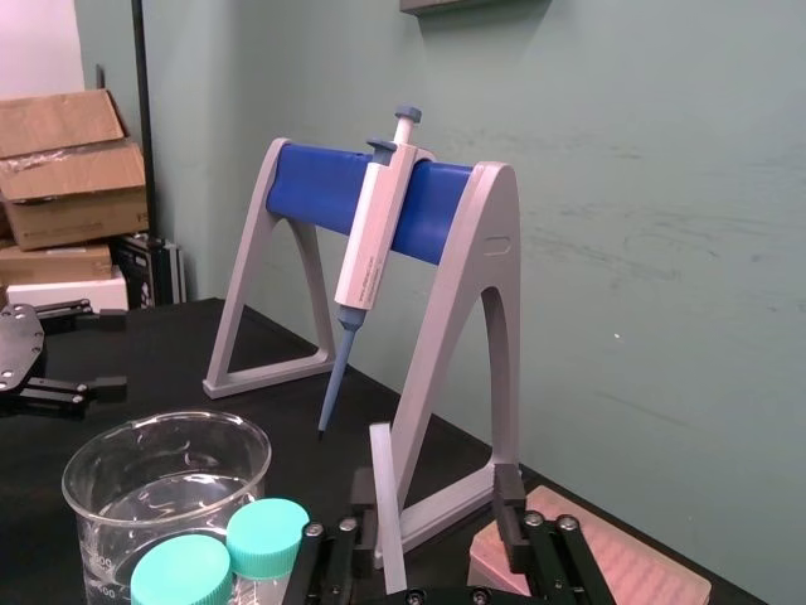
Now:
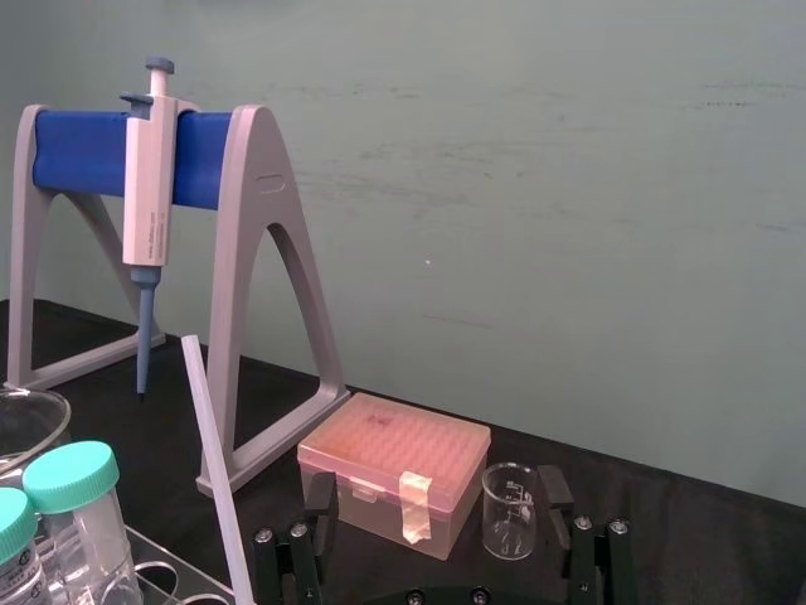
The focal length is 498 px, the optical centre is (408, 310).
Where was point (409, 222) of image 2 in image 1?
[605, 289]
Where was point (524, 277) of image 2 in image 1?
[739, 377]
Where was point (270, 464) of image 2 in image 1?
[432, 536]
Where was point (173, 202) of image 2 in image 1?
[391, 248]
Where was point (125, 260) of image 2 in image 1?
[337, 298]
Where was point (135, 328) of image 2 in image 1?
[316, 350]
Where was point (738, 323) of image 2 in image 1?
out of view
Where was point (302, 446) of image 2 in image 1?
[478, 540]
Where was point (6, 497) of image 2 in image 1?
[213, 550]
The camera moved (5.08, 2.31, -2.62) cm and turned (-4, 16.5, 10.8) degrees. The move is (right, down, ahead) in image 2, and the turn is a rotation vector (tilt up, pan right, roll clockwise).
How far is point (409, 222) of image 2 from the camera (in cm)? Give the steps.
Same point in image 1: (605, 289)
Lens distortion: small
Corrected for the turn = (605, 289) rotated by (4, -16.5, -10.8) degrees = (444, 235)
Parallax in x = 444 − 409 = 35 px
Pixels from centre = 444 − 408 = 36 px
Depth = (focal length × move right − pixels from centre × move ahead) ÷ parallax = (498 × 5.08 − 36 × (-2.62)) ÷ 35 = (2529.84 − (-94.32)) ÷ 35 = 2624.16 ÷ 35 = 75.0 cm
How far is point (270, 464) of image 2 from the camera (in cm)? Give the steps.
Same point in image 1: (432, 536)
Lens distortion: small
Corrected for the turn = (432, 536) rotated by (4, -16.5, -10.8) degrees = (327, 504)
Parallax in x = 327 − 270 = 57 px
Pixels from centre = 327 − 408 = -81 px
Depth = (focal length × move right − pixels from centre × move ahead) ÷ parallax = (498 × 5.08 − (-81) × (-2.62)) ÷ 57 = (2529.84 − 212.22) ÷ 57 = 2317.62 ÷ 57 = 40.7 cm
